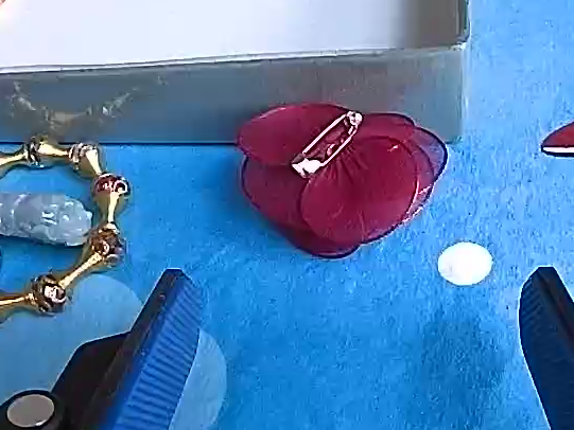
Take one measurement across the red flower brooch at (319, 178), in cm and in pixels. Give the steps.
True size ≈ 4.5 cm
Edge pixels: (242, 167), (428, 195)
Size in pixels = √((428 - 242)² + (195 - 167)²) = 188 px
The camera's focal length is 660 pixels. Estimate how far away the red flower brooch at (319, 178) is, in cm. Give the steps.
Distance = focal length · true size / size in pixels = 660 · 4.5 / 188 = 15.8 cm
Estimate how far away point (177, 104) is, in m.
0.18
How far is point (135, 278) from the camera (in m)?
0.16
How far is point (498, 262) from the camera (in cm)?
15.1
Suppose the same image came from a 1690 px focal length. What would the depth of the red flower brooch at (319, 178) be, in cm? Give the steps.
Distance = focal length · true size / size in pixels = 1690 · 4.5 / 188 = 40.5 cm
